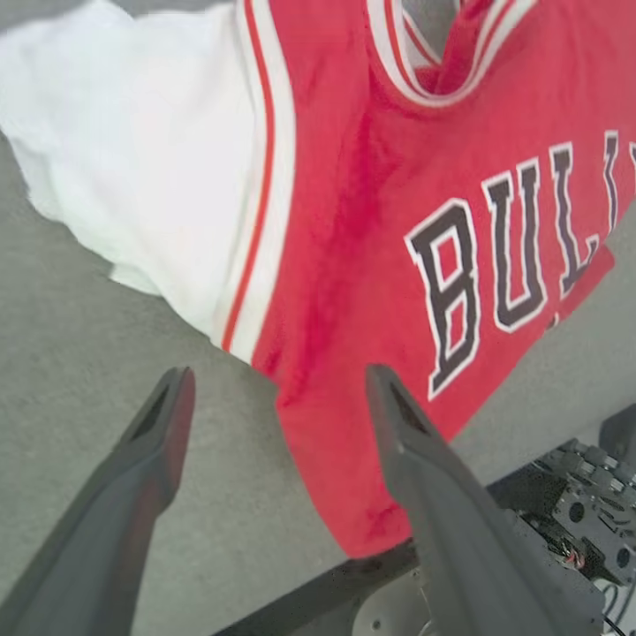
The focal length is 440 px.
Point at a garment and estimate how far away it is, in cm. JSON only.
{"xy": [362, 201], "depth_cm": 19.3}
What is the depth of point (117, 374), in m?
0.17
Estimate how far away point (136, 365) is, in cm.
17.7
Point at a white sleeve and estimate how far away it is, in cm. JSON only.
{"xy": [115, 89], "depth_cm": 17.1}
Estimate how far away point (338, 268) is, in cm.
18.8
